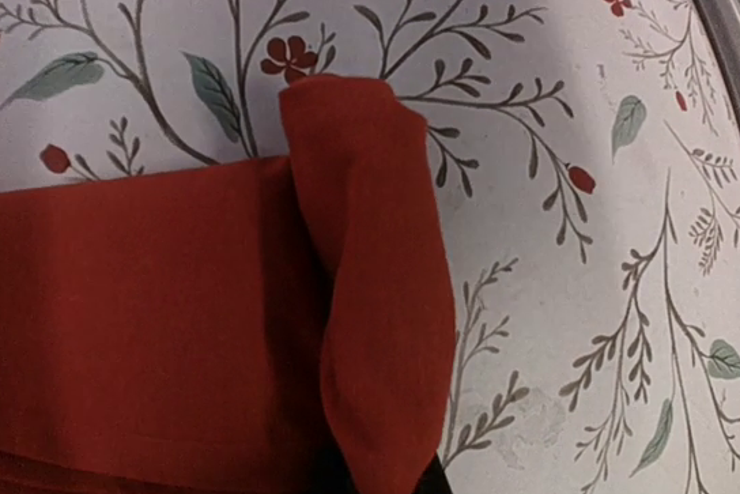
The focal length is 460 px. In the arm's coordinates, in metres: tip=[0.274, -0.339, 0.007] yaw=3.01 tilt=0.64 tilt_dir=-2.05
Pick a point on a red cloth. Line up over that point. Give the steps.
Red cloth: at (167, 336)
Where the gripper would land: (374, 444)
Offset right in the picture: about -0.046 m
Offset up in the picture: about 0.027 m
Picture right, in the arm's axes = (cos(yaw), sin(yaw)) = (cos(3.01), sin(3.01)) = (-0.991, 0.131)
Picture up, in the arm's axes = (-sin(yaw), cos(yaw)) = (-0.131, -0.991)
Move = offset right * picture right + offset up * picture up = -0.046 * (-0.991, 0.131) + 0.027 * (-0.131, -0.991) = (0.042, -0.033) m
New position = tip + move = (0.274, -0.339) + (0.042, -0.033) = (0.316, -0.372) m
Length of the move = sqrt(0.042^2 + (-0.033)^2) = 0.053 m
Already lined up (within 0.02 m)? 0.053 >= 0.02, so no
